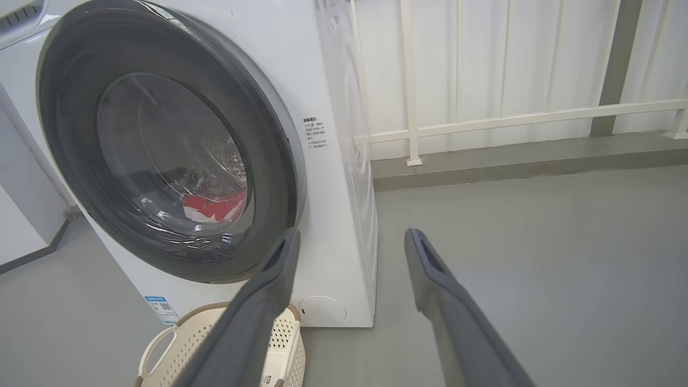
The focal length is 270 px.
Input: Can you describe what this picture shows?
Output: A two-fingered gripper reaches toward a white front-loading washing machine with something red inside, with a cream-coloured basket on the grey floor in front of it and a white railing behind.
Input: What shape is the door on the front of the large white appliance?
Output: The door is round.
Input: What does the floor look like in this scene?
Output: It is a plain, smooth grey floor.
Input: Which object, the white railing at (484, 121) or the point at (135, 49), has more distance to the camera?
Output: The white railing at (484, 121), by depth.
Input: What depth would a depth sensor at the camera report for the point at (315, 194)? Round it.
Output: 41 centimetres from the camera.
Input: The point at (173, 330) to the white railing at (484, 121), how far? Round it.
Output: It's about 115 centimetres.
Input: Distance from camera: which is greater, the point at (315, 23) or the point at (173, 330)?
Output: The point at (173, 330).
